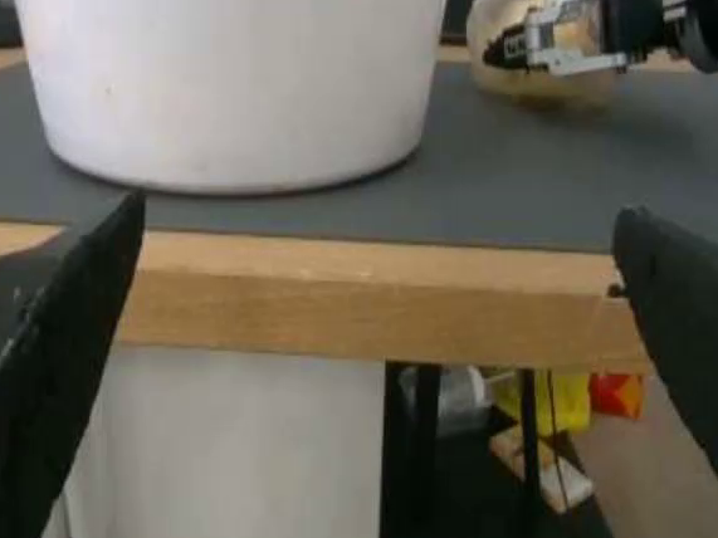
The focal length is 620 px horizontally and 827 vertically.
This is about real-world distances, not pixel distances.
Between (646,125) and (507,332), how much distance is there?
0.813 ft

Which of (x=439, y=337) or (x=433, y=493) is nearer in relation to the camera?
(x=439, y=337)

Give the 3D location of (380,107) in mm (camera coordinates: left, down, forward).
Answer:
(-10, -58, 289)

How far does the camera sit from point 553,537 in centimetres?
120.4

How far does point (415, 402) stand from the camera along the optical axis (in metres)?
1.28

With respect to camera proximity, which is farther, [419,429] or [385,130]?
[419,429]

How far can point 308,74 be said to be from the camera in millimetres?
258

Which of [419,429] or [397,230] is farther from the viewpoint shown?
[419,429]

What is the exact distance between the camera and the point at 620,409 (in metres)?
1.66

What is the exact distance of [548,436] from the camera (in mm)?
1413

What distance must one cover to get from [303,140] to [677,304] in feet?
0.62

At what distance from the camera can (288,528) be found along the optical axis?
3.636 ft

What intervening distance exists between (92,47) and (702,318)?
0.738ft

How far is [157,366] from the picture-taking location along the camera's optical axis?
1.02 meters

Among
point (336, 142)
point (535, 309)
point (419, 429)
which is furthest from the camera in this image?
point (419, 429)

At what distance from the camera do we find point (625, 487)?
1449 mm

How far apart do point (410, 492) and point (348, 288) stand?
1.09 meters

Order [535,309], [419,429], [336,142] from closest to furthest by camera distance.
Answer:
[535,309]
[336,142]
[419,429]

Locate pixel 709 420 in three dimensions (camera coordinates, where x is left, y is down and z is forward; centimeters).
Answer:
(-5.6, 1.8, 10.1)

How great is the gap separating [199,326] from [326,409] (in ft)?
2.73

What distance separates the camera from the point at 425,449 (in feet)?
4.18

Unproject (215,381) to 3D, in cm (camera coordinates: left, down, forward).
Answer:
(24.2, 14.1, 103.0)

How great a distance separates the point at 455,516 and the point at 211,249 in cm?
109.3
